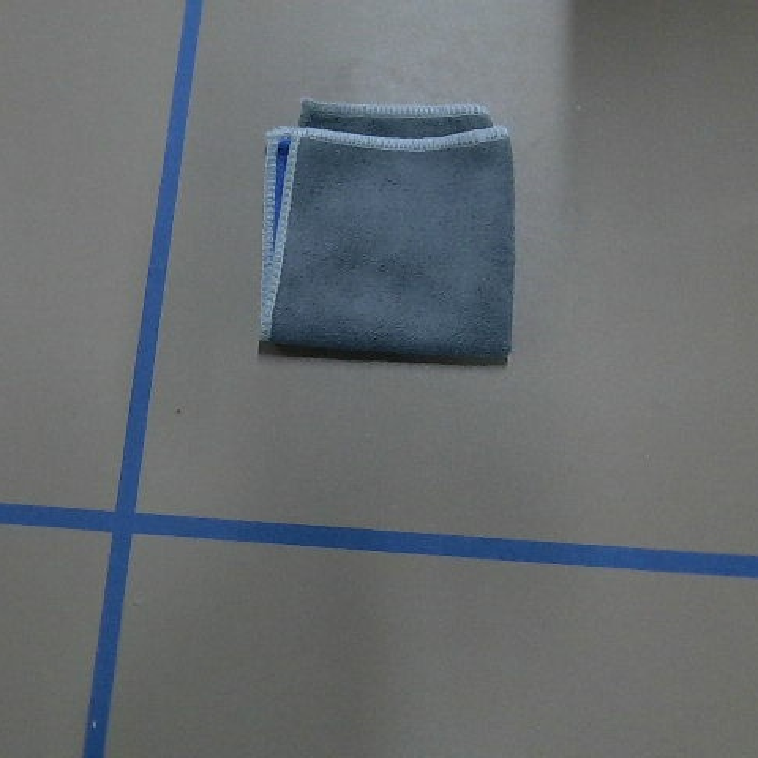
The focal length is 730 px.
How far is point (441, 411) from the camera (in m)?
0.365
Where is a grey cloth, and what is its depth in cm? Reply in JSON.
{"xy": [389, 229], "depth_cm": 37.8}
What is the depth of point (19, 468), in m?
0.370
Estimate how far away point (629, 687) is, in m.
0.332
